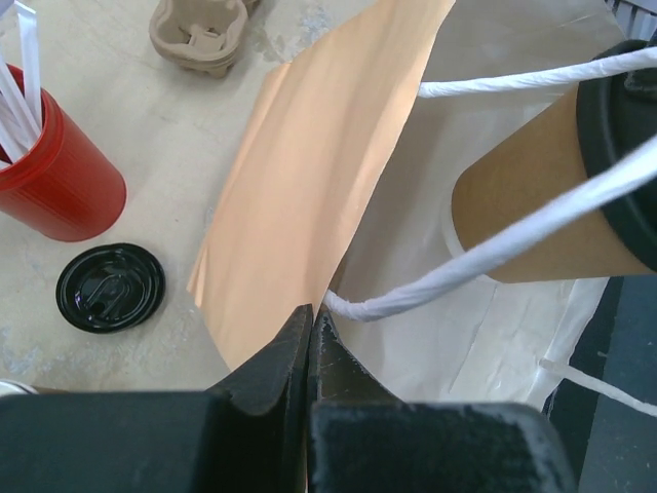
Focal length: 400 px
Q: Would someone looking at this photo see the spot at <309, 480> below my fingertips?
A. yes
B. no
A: A.
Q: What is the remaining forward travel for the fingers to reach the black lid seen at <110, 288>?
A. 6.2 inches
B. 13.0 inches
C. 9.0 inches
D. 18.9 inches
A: A.
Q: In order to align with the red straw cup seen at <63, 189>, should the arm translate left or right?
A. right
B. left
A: B.
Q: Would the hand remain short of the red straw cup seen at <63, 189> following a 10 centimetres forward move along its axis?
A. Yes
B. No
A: A.
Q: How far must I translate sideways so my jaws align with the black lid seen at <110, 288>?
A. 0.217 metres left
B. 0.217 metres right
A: A.
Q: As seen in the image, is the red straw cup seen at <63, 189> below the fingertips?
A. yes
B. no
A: B.
